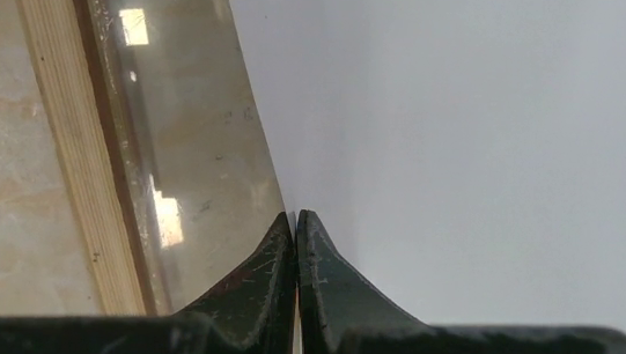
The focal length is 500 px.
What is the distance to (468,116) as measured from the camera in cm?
19.1

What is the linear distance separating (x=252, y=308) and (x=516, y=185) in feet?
0.521

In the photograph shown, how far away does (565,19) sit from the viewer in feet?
0.602

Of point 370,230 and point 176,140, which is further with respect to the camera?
point 370,230

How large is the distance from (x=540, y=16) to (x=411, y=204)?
0.086 meters

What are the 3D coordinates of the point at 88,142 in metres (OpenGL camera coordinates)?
(-0.071, 0.011, -0.157)

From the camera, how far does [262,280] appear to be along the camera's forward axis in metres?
0.093

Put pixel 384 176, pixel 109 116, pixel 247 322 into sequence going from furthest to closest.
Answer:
pixel 384 176
pixel 109 116
pixel 247 322

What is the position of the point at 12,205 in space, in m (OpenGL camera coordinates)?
(-0.105, -0.010, -0.173)

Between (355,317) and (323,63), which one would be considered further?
(323,63)

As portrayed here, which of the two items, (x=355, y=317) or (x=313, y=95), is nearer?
(x=355, y=317)

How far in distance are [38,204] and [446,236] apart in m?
0.157

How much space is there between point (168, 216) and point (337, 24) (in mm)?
92

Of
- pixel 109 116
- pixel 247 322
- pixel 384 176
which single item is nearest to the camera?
pixel 247 322

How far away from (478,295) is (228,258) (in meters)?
0.112

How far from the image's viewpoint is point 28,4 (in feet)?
0.446

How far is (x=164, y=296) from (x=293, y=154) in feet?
0.249

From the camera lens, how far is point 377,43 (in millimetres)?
174

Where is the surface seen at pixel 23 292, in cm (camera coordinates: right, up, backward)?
(-10.8, -4.3, -18.6)

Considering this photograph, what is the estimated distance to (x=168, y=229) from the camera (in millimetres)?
187

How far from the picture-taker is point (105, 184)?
16.3 cm

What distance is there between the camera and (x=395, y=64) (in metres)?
0.178

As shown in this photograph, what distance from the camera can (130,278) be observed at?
17.9cm
